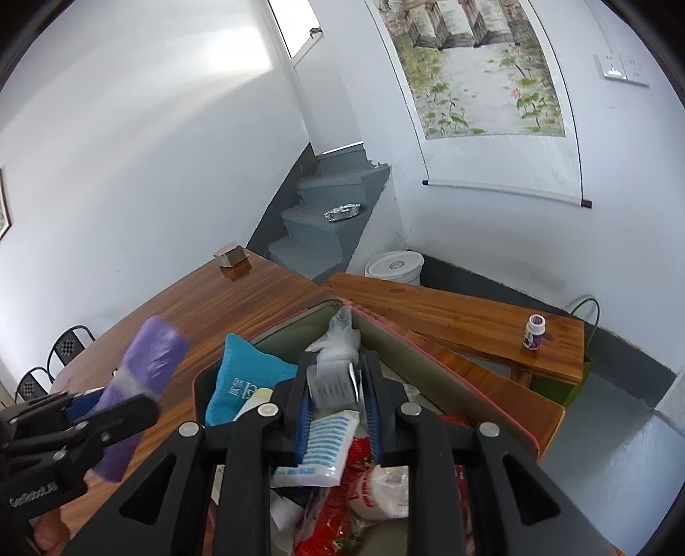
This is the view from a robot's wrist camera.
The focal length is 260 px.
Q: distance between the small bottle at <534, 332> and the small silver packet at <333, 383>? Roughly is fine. Looks like 61 cm.
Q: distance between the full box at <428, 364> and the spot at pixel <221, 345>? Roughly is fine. Looks like 32 cm.
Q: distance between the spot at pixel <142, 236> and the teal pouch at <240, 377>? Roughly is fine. Looks like 195 cm.
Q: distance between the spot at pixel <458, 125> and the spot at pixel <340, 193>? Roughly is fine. Looks like 87 cm.
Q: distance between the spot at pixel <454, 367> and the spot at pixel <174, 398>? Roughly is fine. Looks like 36 cm.
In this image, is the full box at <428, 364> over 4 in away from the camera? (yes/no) Yes.
